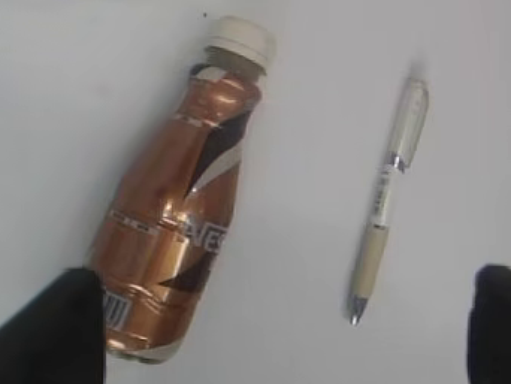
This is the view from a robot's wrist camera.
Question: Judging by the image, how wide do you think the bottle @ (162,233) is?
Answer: Around 5.2 cm, I'd say.

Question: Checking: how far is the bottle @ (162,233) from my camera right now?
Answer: Somewhere near 32.8 cm.

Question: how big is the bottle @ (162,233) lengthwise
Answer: It's about 16.3 cm long.

